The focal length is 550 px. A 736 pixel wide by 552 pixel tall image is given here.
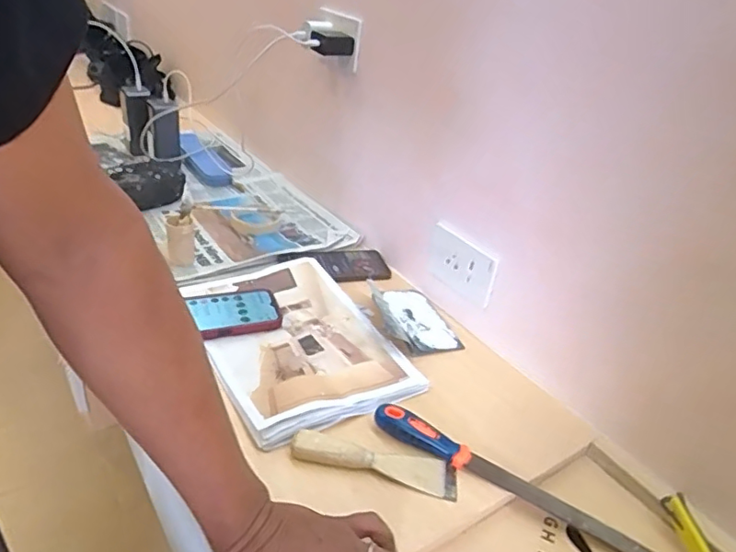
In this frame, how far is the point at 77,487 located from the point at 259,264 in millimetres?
1074

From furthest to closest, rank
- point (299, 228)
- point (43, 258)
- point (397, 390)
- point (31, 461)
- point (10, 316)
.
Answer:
point (10, 316)
point (31, 461)
point (299, 228)
point (397, 390)
point (43, 258)

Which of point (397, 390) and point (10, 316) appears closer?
point (397, 390)

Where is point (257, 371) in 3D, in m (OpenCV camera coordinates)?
(-0.126, 0.109, 0.625)

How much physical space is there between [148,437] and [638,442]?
1.805 feet

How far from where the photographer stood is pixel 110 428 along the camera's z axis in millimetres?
1608

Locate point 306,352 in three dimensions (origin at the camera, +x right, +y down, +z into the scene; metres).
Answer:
(-0.075, 0.094, 0.671)

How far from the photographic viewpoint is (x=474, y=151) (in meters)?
0.724

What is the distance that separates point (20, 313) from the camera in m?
1.686

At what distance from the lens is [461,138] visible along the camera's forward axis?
0.737m

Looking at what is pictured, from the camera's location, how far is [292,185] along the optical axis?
1089 mm

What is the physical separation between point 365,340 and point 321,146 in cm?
45.6

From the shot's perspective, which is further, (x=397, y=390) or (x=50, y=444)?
(x=50, y=444)

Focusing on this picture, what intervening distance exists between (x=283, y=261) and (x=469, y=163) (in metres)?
0.310

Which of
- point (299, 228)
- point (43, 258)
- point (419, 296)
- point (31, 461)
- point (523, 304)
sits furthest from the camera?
point (31, 461)

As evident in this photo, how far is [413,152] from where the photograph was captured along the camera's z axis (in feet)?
2.701

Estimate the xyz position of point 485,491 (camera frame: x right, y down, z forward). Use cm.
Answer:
(11.5, 21.2, 53.8)

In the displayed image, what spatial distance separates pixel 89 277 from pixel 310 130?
774 millimetres

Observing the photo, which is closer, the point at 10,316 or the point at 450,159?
the point at 450,159

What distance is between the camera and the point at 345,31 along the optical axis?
86.2 centimetres

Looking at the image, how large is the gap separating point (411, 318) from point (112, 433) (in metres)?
1.242

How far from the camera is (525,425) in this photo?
2.037 ft

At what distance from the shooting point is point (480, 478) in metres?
0.548
